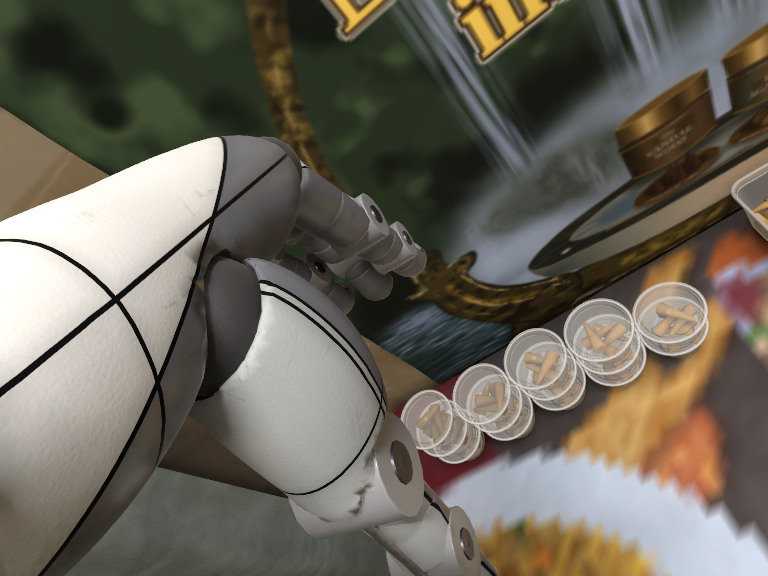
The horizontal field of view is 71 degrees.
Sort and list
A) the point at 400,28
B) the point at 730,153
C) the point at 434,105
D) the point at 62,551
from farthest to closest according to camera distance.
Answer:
the point at 730,153, the point at 434,105, the point at 400,28, the point at 62,551

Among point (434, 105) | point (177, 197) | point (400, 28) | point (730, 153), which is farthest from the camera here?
point (730, 153)

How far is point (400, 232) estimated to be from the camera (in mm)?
203

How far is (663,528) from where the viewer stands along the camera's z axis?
511 millimetres

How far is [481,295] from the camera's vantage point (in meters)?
0.616

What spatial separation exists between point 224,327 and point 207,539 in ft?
2.412

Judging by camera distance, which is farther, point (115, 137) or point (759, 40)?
point (759, 40)

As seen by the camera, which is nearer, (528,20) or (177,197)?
(177,197)

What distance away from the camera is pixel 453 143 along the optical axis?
1.486ft

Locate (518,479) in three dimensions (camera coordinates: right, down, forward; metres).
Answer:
(0.154, 0.219, 0.612)

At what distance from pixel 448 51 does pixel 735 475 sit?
18.04 inches

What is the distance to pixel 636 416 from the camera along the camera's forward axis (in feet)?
1.867

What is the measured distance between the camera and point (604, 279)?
0.651 meters

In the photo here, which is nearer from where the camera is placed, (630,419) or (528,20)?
(528,20)

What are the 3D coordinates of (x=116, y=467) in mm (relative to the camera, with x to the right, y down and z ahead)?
(-31, 21, 62)

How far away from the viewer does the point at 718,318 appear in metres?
0.565

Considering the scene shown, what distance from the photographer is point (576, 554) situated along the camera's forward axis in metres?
0.544

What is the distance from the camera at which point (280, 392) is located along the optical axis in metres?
0.087

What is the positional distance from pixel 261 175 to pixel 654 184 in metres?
0.537

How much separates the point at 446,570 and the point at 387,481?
3.8 cm

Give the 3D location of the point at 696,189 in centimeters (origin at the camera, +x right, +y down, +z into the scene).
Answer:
(33.2, -10.5, 56.9)

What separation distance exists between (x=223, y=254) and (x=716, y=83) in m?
0.526

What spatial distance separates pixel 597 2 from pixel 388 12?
15.8 centimetres
